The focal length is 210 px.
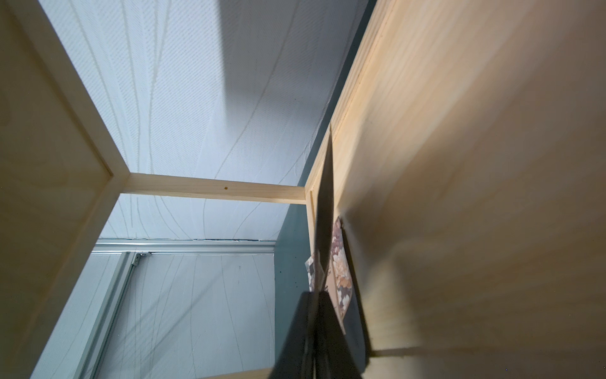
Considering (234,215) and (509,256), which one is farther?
(234,215)

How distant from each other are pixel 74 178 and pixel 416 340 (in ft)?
0.748

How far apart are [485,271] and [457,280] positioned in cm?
1.0

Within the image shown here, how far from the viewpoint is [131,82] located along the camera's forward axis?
262 mm

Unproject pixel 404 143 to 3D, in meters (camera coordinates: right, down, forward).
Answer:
(0.047, -0.019, 0.105)

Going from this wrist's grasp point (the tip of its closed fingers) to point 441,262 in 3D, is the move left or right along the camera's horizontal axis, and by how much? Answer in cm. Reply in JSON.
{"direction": "right", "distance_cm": 4.9}

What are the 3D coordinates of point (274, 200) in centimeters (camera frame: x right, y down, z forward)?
(-4.0, 1.7, 25.1)

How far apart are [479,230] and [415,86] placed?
0.220ft

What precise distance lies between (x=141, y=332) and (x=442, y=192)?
732mm

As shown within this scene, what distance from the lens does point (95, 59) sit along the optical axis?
0.238 meters

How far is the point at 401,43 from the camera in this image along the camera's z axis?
115mm

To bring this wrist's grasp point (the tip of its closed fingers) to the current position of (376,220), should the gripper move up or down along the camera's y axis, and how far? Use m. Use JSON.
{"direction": "up", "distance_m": 0.032}

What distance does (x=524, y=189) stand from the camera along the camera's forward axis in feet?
0.187

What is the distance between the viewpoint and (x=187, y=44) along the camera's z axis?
236 mm

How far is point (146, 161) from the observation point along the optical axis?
0.368 m

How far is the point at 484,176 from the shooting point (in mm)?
68

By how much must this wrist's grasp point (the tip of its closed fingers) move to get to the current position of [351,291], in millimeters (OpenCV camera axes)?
(26, 13, 40)

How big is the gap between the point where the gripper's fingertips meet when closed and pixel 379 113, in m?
0.106

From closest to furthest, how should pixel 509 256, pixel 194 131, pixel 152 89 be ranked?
pixel 509 256
pixel 152 89
pixel 194 131

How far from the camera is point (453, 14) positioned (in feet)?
0.277

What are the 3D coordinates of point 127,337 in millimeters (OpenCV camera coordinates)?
(-443, 348, 518)

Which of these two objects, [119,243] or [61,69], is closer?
[61,69]

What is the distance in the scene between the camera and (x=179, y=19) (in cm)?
21.8

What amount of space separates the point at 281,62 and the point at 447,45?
0.214m

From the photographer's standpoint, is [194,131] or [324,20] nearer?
[324,20]

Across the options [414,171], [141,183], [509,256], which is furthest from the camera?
[141,183]

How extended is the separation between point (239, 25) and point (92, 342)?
694 millimetres
